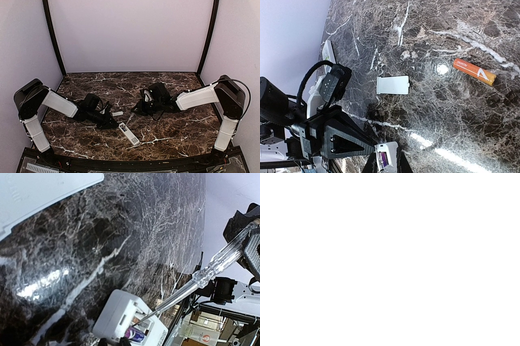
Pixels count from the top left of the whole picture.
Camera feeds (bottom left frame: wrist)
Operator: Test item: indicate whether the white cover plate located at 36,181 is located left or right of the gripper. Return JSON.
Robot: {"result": "left"}
